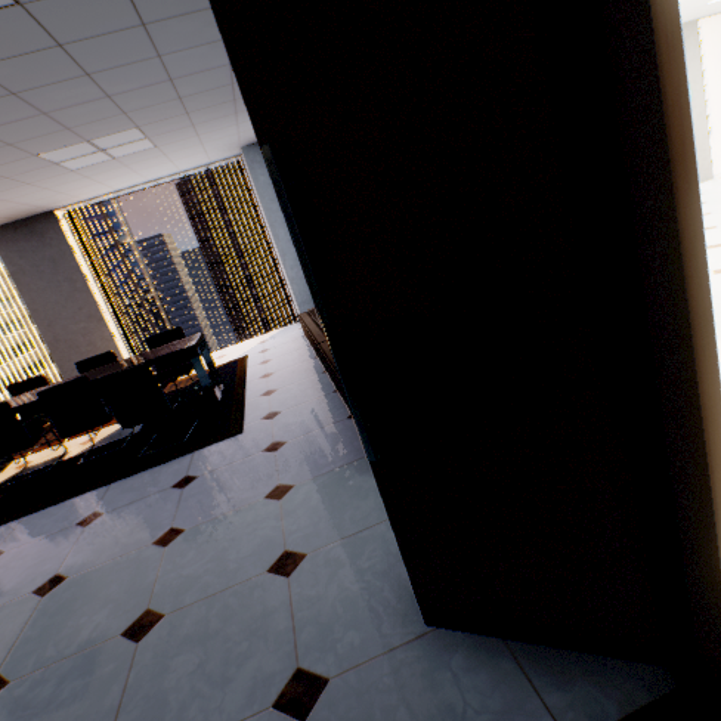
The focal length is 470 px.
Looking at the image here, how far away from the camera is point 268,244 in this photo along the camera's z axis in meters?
8.48

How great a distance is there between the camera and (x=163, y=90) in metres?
3.96

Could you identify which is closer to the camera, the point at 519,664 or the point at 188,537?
the point at 519,664

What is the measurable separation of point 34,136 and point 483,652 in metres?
5.01

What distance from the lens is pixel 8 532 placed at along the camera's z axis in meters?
3.96

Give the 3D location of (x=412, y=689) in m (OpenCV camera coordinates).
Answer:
(0.18, 1.13, 1.66)

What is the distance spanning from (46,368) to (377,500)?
89544mm

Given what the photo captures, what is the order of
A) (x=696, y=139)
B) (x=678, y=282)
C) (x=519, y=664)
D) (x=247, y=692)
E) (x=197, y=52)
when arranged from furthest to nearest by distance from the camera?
1. (x=696, y=139)
2. (x=197, y=52)
3. (x=247, y=692)
4. (x=519, y=664)
5. (x=678, y=282)

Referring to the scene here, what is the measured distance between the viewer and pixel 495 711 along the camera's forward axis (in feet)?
4.95

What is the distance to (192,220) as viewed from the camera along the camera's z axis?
59.6 m

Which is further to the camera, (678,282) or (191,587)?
(191,587)

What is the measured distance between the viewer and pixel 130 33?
289 cm

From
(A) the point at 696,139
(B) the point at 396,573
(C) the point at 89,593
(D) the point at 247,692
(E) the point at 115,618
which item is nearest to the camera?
(D) the point at 247,692

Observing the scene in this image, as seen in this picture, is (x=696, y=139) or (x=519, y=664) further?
(x=696, y=139)

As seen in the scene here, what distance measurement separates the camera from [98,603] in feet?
8.77

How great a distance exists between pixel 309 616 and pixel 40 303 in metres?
7.56

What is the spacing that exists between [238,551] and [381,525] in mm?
850

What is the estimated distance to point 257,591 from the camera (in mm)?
2357

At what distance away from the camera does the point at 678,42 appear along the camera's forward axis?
96 cm

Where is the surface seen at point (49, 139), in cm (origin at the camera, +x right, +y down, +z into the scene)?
(-283, -201, 425)

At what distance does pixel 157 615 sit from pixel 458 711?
1612mm

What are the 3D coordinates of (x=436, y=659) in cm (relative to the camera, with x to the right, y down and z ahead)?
(27, 107, 173)

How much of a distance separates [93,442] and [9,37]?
4180 millimetres
